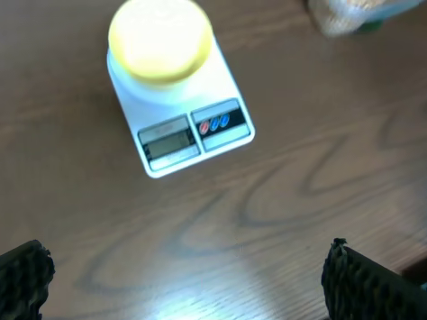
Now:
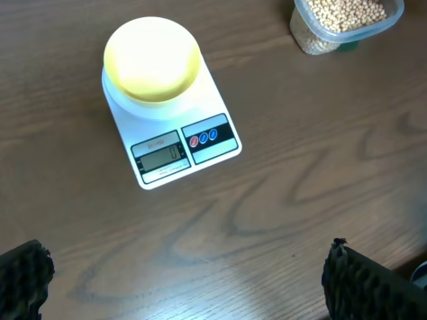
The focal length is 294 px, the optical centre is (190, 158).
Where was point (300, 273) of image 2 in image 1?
[314, 266]
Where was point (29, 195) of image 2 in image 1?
[33, 182]
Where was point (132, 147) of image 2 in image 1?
[139, 133]
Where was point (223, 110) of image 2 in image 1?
[235, 94]
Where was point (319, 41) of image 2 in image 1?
[339, 20]
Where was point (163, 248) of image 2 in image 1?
[171, 238]
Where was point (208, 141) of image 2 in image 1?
[219, 127]
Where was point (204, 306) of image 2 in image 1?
[213, 298]
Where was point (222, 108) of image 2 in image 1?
[234, 92]
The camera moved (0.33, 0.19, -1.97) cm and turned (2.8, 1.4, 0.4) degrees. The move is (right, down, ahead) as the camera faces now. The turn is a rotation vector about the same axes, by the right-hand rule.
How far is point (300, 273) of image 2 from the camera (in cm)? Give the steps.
Same point in image 1: (314, 266)
Lens distortion: small
Corrected for the turn = (314, 266) rotated by (-2.8, -1.4, -0.4) degrees = (309, 281)
Parallax in x = 309 - 300 = 9 px, too small to triangulate
Depth ≈ 38.9 cm
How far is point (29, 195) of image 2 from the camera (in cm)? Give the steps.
Same point in image 1: (33, 182)
Lens distortion: small
Corrected for the turn = (33, 182) rotated by (-2.8, -1.4, -0.4) degrees = (23, 198)
Parallax in x = 23 - 29 = -6 px, too small to triangulate
Depth ≈ 37.9 cm
